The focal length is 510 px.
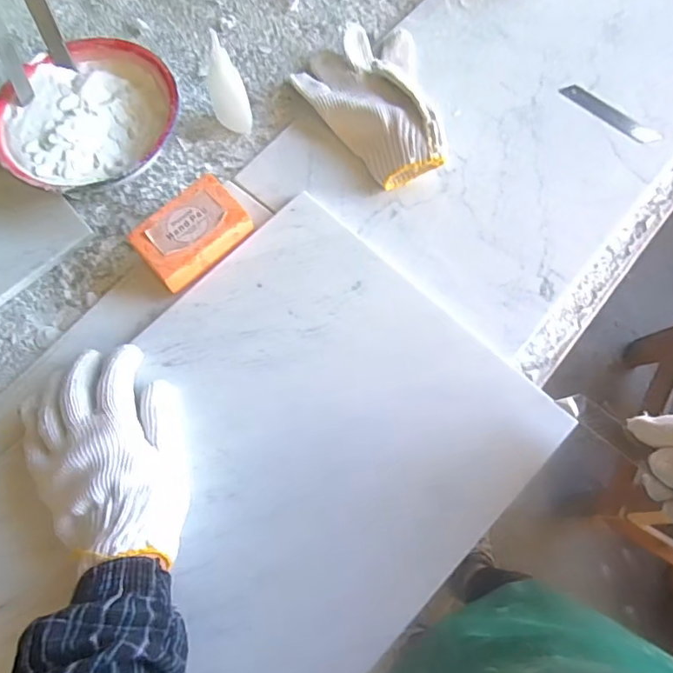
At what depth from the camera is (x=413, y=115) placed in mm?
463

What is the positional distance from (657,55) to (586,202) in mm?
195

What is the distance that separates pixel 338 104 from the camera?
48.2 centimetres

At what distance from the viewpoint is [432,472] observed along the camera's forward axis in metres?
0.388

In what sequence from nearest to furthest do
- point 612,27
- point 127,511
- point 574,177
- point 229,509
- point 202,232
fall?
point 127,511, point 229,509, point 202,232, point 574,177, point 612,27

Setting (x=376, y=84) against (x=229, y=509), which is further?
(x=376, y=84)

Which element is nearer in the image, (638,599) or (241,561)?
(241,561)

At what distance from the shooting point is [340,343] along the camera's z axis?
16.46 inches

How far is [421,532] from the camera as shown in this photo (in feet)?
1.225

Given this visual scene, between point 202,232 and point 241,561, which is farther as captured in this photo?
point 202,232

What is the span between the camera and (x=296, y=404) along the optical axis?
401mm

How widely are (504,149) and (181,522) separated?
0.431 metres

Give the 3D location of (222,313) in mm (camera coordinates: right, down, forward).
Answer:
(-96, -19, 431)

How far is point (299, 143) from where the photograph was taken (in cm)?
49.8

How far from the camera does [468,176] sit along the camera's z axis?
48.1cm

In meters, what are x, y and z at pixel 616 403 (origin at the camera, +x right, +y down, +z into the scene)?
(0.690, 0.167, 1.255)

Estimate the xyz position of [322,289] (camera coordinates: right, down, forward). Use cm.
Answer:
(-1.2, -4.0, 43.5)

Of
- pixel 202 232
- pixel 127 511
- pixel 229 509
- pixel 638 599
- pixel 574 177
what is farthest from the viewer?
pixel 638 599

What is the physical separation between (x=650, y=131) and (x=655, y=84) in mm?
61

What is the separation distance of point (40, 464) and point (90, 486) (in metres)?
0.052

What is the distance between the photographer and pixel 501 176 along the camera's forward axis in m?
0.482

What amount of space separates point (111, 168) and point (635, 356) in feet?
3.941

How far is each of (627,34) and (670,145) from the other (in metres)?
0.134
